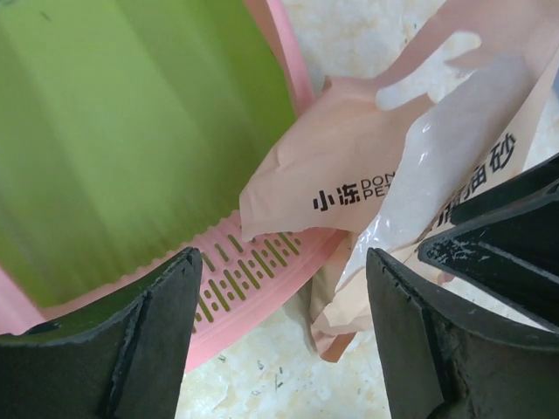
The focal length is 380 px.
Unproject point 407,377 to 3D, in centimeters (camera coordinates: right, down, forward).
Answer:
(3.4, 4.5, 10.0)

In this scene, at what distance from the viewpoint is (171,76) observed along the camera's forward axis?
366mm

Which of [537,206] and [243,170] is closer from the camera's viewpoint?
[537,206]

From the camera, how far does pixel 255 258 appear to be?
0.906 feet

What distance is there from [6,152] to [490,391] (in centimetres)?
36.7

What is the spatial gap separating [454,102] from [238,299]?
0.186 metres

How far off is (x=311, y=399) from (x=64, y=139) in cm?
33.6

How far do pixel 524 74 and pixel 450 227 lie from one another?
0.100 metres

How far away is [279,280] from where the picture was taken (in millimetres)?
280

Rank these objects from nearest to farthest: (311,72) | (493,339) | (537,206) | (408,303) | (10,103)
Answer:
(493,339), (408,303), (537,206), (10,103), (311,72)

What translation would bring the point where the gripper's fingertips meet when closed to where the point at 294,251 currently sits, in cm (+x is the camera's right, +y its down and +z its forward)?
(1.0, 1.3, 13.8)

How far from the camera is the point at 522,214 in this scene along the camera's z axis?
0.560 ft

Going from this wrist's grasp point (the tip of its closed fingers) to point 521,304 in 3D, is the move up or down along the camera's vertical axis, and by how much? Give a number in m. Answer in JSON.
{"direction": "down", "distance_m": 0.027}

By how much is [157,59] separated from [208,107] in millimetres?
65

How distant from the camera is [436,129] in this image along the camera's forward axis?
8.12 inches

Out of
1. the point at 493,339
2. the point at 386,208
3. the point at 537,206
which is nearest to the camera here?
the point at 493,339

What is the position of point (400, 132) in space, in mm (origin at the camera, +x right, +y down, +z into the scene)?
(78, -50, 240)

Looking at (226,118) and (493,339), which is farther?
(226,118)

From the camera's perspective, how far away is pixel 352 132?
24.2cm

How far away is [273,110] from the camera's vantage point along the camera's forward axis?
387 millimetres

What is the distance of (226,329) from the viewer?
0.863ft

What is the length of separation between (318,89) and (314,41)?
5.9cm

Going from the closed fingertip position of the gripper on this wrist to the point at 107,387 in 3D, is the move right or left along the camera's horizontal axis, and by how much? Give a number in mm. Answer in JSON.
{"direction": "left", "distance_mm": 35}

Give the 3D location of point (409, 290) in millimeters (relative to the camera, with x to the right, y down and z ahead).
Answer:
(35, 22, 102)

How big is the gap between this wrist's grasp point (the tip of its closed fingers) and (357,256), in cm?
6.1

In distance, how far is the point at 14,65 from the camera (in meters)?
0.319
